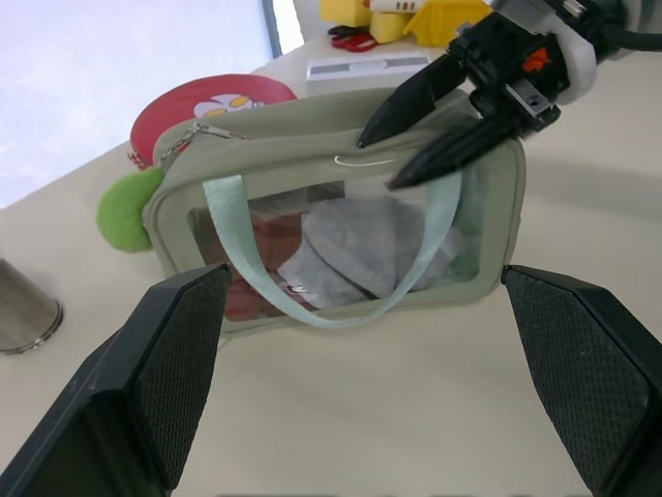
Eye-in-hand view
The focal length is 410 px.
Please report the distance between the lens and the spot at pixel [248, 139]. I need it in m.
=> I'd say 0.267 m.
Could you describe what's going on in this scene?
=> A grey-green bag with a clear window and a pale strap sits on a light-coloured table, with folded cloth visible inside. A black robotic gripper reaches over it from the upper right, while two dark jaws frame the view from below. Around the bag are a fuzzy green item, a red item with a cartoon design, a metal cylinder, and some yellow objects and red-handled scissors at the back.
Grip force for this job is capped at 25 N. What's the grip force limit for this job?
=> 25 N
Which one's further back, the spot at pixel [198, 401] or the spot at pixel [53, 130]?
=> The spot at pixel [53, 130] is the farther one.
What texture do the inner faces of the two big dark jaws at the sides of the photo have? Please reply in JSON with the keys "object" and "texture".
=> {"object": "gripper jaws", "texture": "fine mesh-like grid"}
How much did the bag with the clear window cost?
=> I can't tell the bag's price from this photo.
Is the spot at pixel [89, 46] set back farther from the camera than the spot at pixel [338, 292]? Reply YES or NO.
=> YES
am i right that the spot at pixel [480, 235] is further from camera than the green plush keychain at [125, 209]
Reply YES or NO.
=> YES
